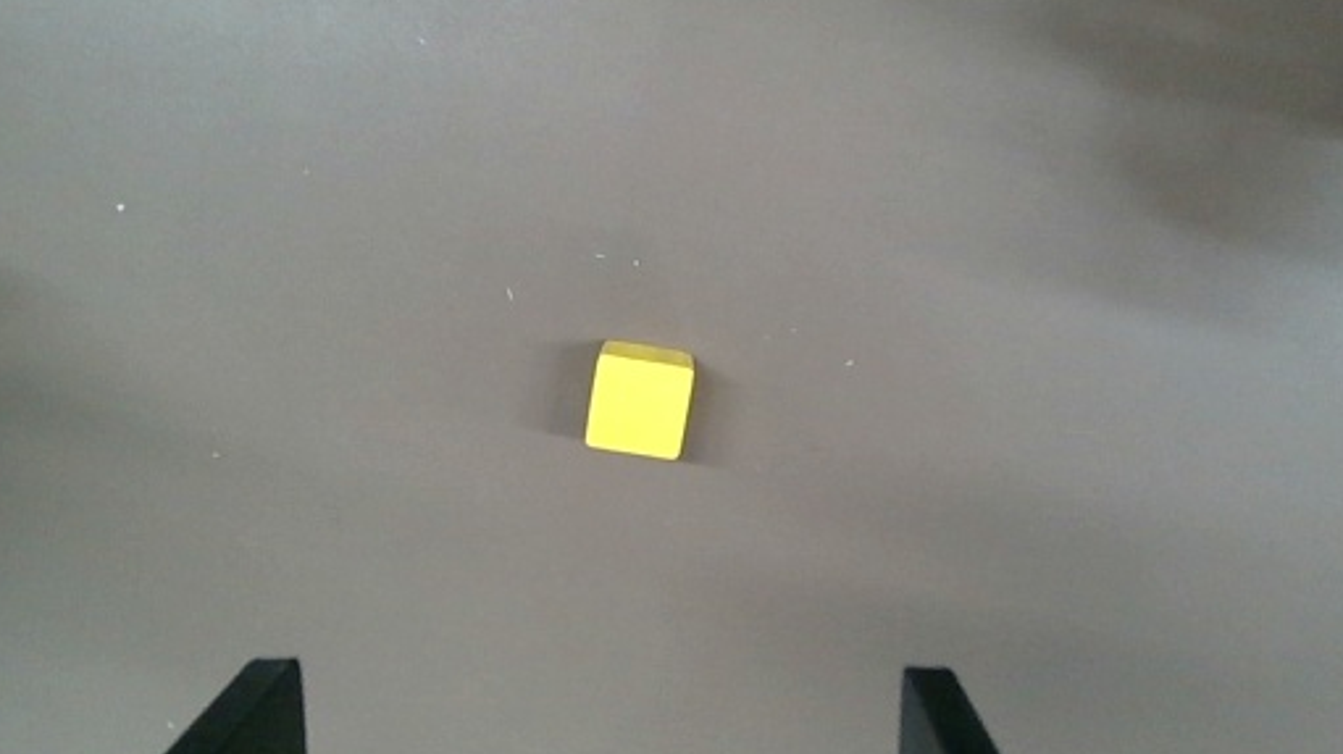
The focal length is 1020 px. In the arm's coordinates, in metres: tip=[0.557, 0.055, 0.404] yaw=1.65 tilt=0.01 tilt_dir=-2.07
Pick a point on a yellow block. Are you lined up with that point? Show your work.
Yellow block: pixel (639, 395)
Going straight down, the gripper lands at: (659, 360)
Error right in the picture ≈ -0.009 m
Error up in the picture ≈ -0.017 m
Picture right, in the arm's axes = (cos(yaw), sin(yaw)) = (cos(1.65), sin(1.65)) = (-0.079, 0.997)
Picture up, in the arm's axes = (-sin(yaw), cos(yaw)) = (-0.997, -0.079)
Move = error right × picture right + error up × picture up = -0.009 × (-0.079, 0.997) + (-0.017) × (-0.997, -0.079) = (0.018, -0.008) m
Target = tip + move = (0.557, 0.055) + (0.018, -0.008) = (0.575, 0.047) m
Distance to move = √(0.018² + (-0.008)²) = 0.01970 m
Lined up (within 0.02 m)? 0.01970 < 0.02, so yes
